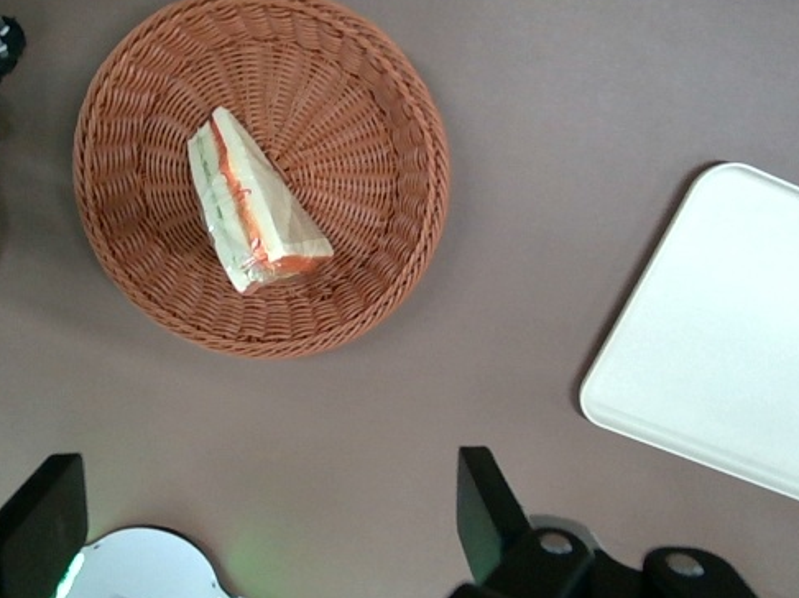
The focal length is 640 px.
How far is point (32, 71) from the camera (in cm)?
53.0
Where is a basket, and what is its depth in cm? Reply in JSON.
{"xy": [367, 92], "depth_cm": 51.2}
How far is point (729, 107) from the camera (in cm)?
52.3
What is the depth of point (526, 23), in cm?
50.9
